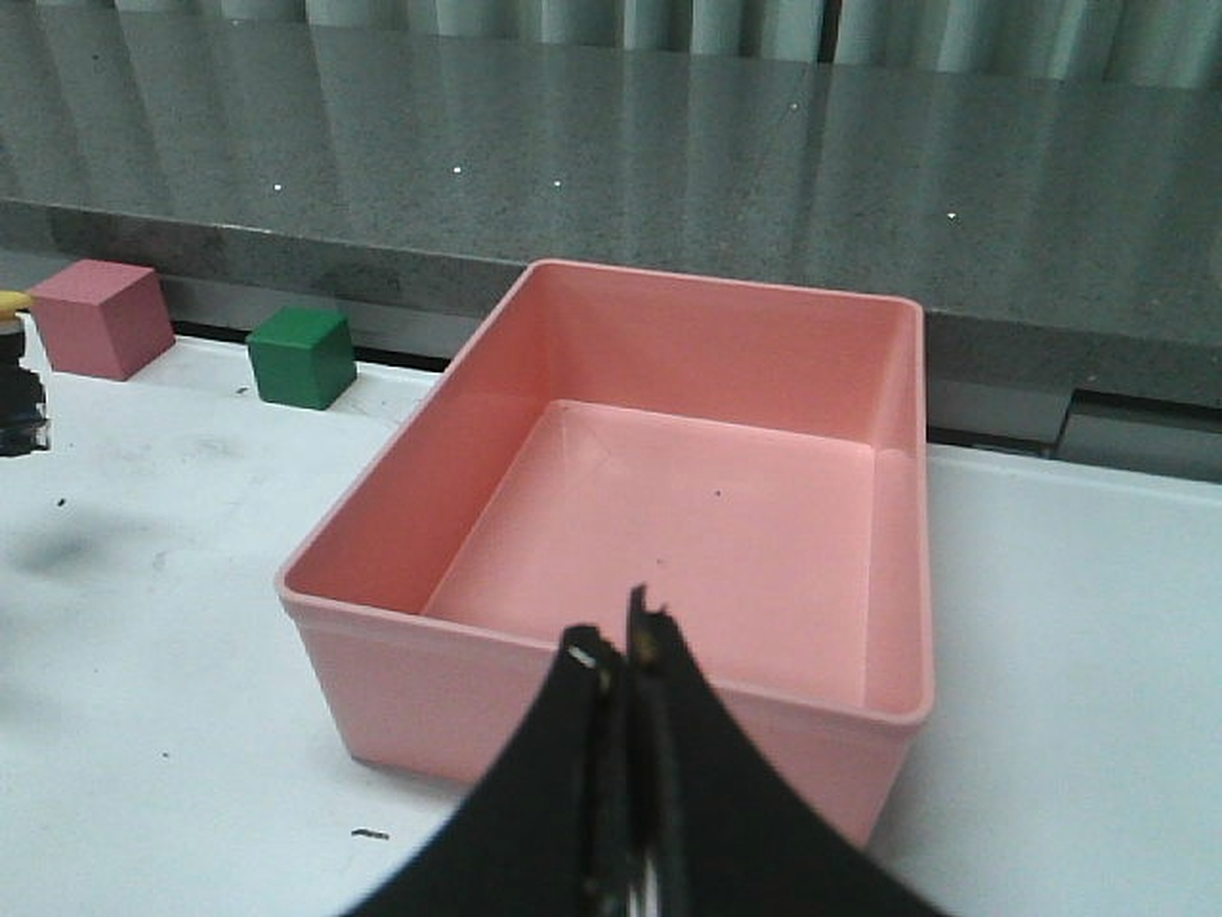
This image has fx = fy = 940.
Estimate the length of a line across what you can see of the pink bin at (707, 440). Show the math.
True size ≈ 23.7 cm
Edges: (352, 487), (927, 579)
Size in pixels = sqrt((927 - 352)^2 + (579 - 487)^2) = 582 px
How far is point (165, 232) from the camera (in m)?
0.672
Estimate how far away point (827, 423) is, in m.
0.602
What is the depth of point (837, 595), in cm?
49.3
